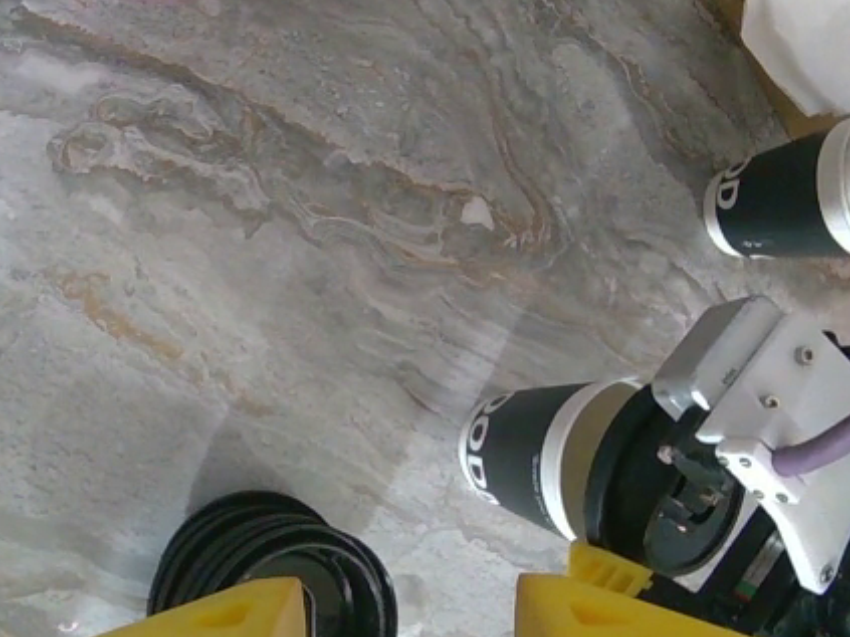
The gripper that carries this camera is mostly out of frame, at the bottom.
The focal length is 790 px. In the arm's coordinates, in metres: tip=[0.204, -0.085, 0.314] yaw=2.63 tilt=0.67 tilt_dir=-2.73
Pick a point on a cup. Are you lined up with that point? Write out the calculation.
Cup: pixel (557, 453)
Where the gripper would land if lowered vertically: (126, 443)
Error right in the picture ~ 0.169 m
Error up in the picture ~ -0.004 m
Picture right, in the arm's axes = (cos(yaw), sin(yaw)) = (cos(2.63), sin(2.63)) = (-0.872, 0.490)
Picture up, in the arm's axes = (-sin(yaw), cos(yaw)) = (-0.490, -0.872)
Move = error right * picture right + error up * picture up = 0.169 * (-0.872, 0.490) + (-0.004) * (-0.490, -0.872) = (-0.145, 0.086) m
Goal = tip + move = (0.204, -0.085) + (-0.145, 0.086) = (0.059, 0.001) m
Distance to move = sqrt((-0.145)**2 + 0.086**2) = 0.169 m
Lined up (within 0.02 m)? 0.169 >= 0.02, so no
